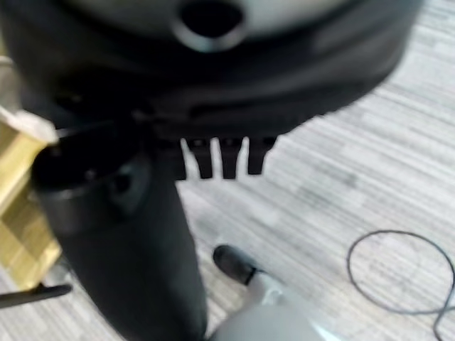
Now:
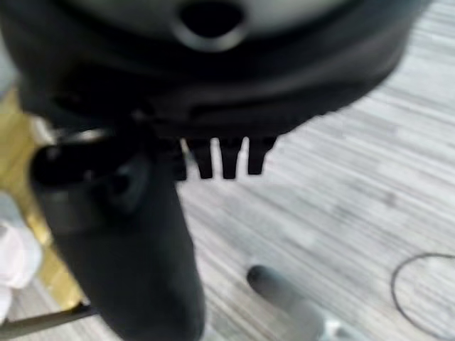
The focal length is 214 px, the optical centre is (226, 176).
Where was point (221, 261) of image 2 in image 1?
hidden
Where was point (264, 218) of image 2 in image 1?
[231, 198]
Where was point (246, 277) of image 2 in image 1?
[211, 256]
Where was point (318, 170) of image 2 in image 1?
[286, 152]
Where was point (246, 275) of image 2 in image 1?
[212, 254]
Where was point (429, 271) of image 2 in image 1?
[384, 248]
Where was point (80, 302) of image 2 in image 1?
[40, 283]
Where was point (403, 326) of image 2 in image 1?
[357, 300]
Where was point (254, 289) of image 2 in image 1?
[218, 267]
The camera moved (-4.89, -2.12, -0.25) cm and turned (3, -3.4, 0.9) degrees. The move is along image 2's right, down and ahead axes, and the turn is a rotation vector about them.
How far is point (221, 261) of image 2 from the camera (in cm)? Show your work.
In image 1: hidden, so can't triangulate
Depth: about 54.6 cm
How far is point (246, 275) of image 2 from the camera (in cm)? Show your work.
In image 1: (212, 254)
Lens distortion: small
With the camera's turn undone = (212, 254) rotated by (-3, 3.4, -0.9) degrees = (226, 267)
Parallax in x = 226 - 246 = -20 px
Pixels from centre = 226 - 226 = 0 px
Depth = (focal length * move right - pixels from centre * move ahead) / parallax = (214 * (-4.89) - 0 * (-0.25)) / (-20) = (-1046.46 - 0) / (-20) = -1046.46 / (-20) = 52.3 cm
